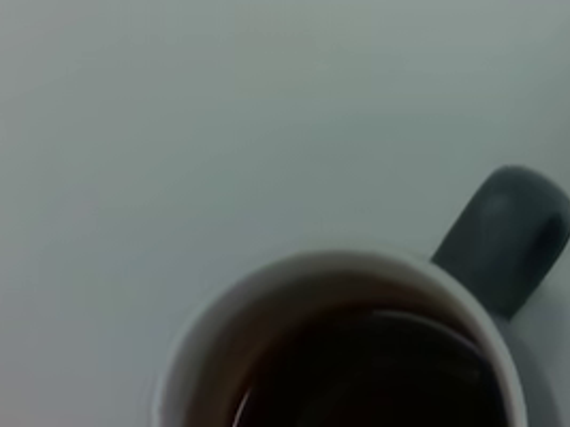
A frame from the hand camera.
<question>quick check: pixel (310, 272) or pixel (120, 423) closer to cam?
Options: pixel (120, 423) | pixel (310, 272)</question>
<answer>pixel (310, 272)</answer>
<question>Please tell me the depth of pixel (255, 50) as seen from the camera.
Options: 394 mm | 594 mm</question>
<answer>394 mm</answer>
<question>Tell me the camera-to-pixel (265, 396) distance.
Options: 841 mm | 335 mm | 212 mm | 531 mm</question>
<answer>335 mm</answer>
